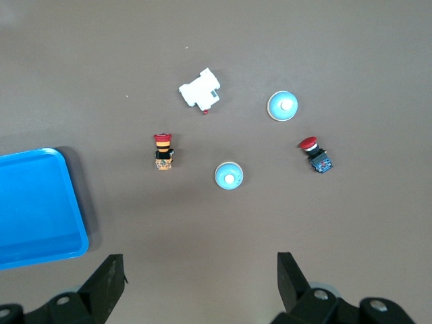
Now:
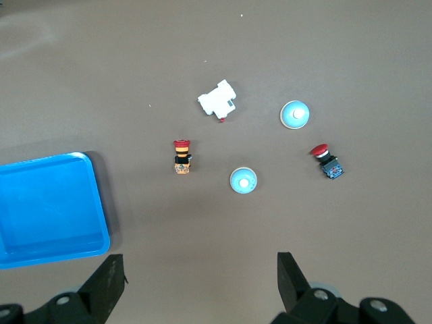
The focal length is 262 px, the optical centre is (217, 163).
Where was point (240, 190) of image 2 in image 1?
[226, 186]
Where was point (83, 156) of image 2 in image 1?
[55, 152]
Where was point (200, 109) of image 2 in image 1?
[182, 100]
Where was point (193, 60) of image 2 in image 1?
[173, 46]
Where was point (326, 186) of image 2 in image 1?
[315, 181]
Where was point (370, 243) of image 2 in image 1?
[358, 237]
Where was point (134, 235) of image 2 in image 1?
[114, 234]
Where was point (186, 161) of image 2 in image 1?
[168, 156]
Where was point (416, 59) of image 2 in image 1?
[408, 47]
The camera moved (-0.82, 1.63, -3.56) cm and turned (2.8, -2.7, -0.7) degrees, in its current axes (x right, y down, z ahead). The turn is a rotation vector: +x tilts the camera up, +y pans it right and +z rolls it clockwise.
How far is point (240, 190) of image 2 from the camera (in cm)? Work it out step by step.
Same point in image 1: (226, 186)
Lens distortion: small
With the camera's turn undone = (226, 186) rotated by (-2.8, 2.7, 0.7) degrees = (238, 199)
Shift in y = 199 - 190 = 9 px, too small to triangulate
Estimated depth ~ 59.9 cm
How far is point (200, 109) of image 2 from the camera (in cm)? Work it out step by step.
Same point in image 1: (182, 100)
Lens distortion: small
With the camera's turn undone = (182, 100) rotated by (-2.8, 2.7, 0.7) degrees = (195, 113)
Shift in x = 195 - 200 = -5 px, too small to triangulate
Estimated depth ~ 61.5 cm
